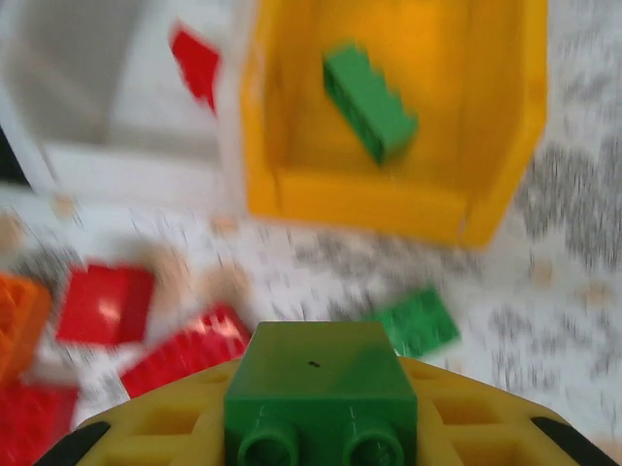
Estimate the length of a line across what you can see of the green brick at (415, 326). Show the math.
Physical span ≈ 2.7 cm
Edge pixels: (402, 300), (428, 352)
Span in the image = √((428 - 402)² + (352 - 300)²) = 58 px
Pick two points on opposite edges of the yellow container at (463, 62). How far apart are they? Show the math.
Physical span ≈ 12.0 cm
Edge pixels: (243, 123), (544, 123)
Span in the image = 544 - 243 = 301 px
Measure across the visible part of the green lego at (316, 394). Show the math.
Physical span ≈ 3.2 cm
Edge pixels: (225, 394), (414, 394)
Span in the image = 414 - 225 = 189 px
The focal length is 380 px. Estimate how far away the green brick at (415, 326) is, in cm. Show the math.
Depth = focal length · physical span / span in the image = 380 · 2.7 / 58 = 17.7 cm
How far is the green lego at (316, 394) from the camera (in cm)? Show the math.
Depth = focal length · physical span / span in the image = 380 · 3.2 / 189 = 6.4 cm
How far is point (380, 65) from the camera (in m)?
0.236
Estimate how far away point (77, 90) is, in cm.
21.0
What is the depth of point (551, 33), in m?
0.238
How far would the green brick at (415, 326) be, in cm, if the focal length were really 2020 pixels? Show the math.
Depth = focal length · physical span / span in the image = 2020 · 2.7 / 58 = 94.0 cm
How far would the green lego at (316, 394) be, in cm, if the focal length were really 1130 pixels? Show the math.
Depth = focal length · physical span / span in the image = 1130 · 3.2 / 189 = 19.1 cm
